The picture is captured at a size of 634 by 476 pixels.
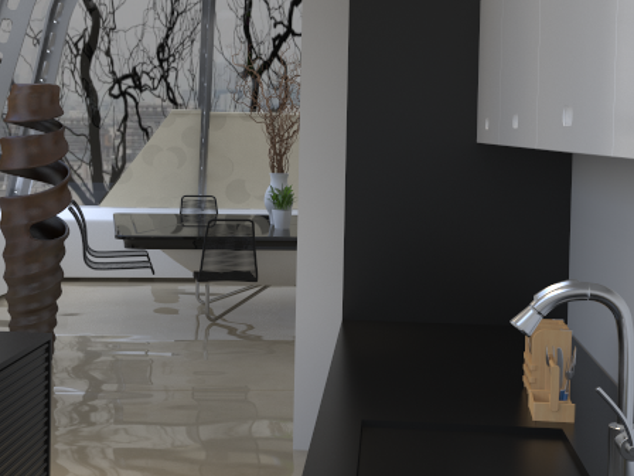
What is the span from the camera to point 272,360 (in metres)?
8.52

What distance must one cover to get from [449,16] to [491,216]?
2.43 feet

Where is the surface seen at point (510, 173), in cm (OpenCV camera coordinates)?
(70, -24, 460)

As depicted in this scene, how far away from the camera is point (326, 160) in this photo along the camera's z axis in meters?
6.05

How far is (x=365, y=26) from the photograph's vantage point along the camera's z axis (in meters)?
4.58

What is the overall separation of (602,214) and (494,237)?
2.40ft

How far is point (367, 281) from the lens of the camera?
466 cm

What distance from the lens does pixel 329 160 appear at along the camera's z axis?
6.05m

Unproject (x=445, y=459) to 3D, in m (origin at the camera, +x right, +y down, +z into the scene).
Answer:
(0.28, 0.48, 2.78)

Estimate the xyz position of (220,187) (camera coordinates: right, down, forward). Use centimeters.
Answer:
(-101, -53, 1307)

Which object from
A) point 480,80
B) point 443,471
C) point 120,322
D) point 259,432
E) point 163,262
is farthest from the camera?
point 163,262

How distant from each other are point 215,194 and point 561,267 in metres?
8.71

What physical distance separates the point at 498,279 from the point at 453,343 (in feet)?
1.68

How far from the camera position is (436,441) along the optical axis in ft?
9.67

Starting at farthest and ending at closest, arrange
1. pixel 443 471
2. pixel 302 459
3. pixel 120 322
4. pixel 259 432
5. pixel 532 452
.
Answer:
pixel 120 322 > pixel 259 432 > pixel 302 459 > pixel 532 452 > pixel 443 471

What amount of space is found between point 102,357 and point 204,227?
6.51 ft

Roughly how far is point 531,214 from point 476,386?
49.0 inches

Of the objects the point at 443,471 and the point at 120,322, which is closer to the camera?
the point at 443,471

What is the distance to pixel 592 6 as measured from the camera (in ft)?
6.58

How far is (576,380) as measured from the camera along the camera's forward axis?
3.63m

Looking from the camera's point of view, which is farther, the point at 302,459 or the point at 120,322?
the point at 120,322

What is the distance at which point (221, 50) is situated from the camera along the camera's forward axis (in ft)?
41.3

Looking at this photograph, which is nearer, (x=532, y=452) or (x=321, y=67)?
(x=532, y=452)
